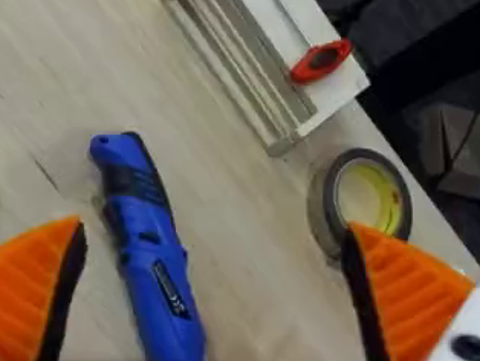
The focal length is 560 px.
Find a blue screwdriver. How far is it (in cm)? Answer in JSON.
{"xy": [138, 214], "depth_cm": 42.9}
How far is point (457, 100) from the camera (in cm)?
194.3
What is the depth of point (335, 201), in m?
0.52
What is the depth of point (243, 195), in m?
0.51
